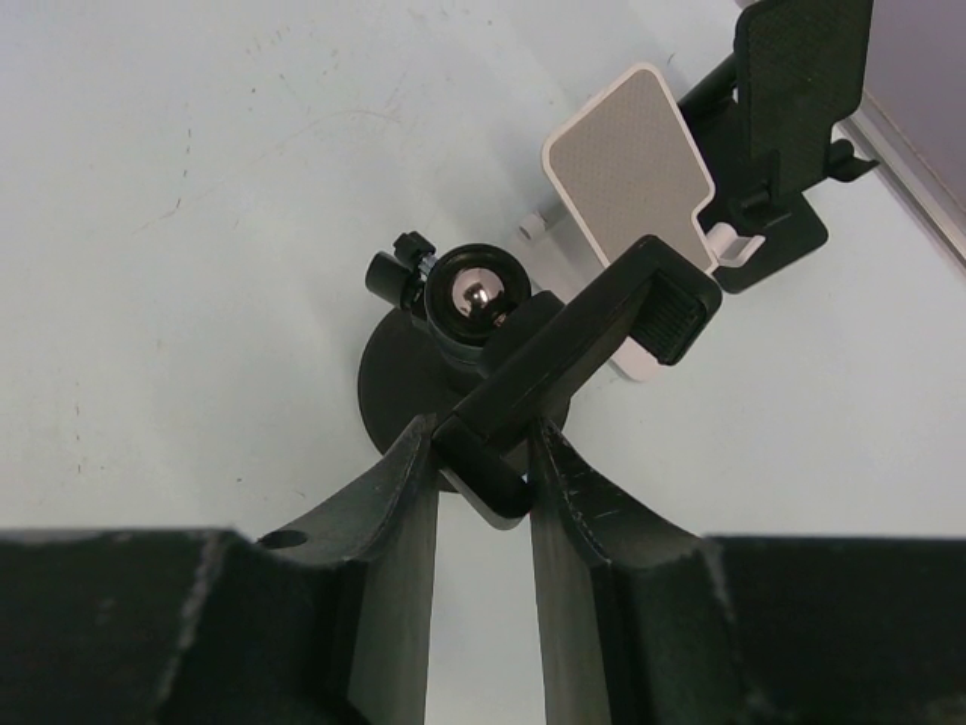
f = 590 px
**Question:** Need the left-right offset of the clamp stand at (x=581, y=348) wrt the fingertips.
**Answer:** Right 0.023 metres

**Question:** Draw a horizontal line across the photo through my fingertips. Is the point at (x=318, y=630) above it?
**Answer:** No

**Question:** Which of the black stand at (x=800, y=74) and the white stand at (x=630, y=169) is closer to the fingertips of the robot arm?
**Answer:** The white stand

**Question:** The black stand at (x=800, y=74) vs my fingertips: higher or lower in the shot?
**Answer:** Higher

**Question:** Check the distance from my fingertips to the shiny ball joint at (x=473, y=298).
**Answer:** 0.047 metres

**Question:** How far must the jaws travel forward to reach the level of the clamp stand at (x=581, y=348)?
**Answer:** 0.011 metres

